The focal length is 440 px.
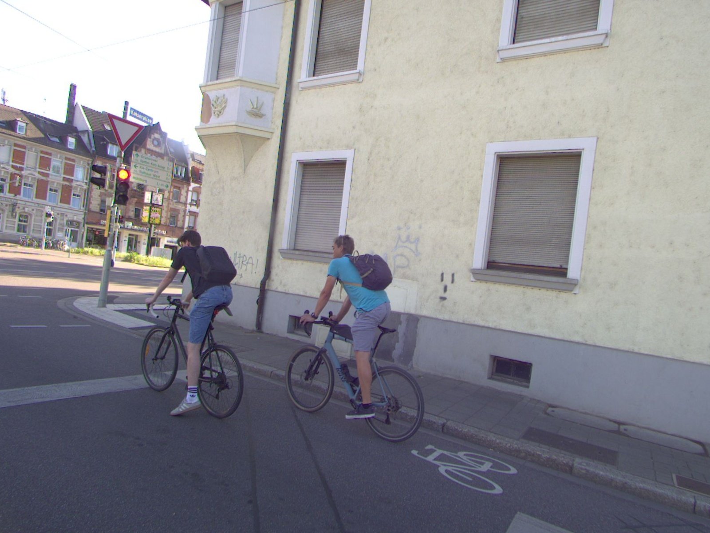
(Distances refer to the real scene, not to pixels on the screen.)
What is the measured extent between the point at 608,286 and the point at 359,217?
4.16 m

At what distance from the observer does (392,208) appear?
7651 mm

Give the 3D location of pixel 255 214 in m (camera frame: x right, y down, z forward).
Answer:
(-2.12, -1.06, 9.47)

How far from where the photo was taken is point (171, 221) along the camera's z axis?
66.2 meters

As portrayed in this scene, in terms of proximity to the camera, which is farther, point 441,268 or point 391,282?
point 441,268

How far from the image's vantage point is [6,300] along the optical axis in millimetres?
9735

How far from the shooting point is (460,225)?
6.98 m

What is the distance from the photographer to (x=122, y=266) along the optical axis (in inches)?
1120

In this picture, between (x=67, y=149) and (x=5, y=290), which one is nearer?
(x=5, y=290)

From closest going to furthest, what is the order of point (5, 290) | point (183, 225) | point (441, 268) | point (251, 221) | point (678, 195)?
1. point (678, 195)
2. point (441, 268)
3. point (251, 221)
4. point (5, 290)
5. point (183, 225)

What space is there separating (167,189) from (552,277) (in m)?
9.32

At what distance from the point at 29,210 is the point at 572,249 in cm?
6013

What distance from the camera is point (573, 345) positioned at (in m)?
5.89

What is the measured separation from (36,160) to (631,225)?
201 ft

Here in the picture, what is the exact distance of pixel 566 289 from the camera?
5.99 meters

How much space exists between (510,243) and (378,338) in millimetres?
3350

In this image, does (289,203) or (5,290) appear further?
(5,290)

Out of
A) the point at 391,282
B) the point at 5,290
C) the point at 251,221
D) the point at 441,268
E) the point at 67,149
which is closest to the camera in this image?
the point at 391,282

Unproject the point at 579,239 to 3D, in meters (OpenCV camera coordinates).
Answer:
(3.13, -0.36, 6.01)

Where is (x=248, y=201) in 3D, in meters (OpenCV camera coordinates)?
(-2.30, -1.34, 9.61)

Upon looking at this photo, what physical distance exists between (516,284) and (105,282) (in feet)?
52.0

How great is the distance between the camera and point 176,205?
216ft

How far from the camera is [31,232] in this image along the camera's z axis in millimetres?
51111
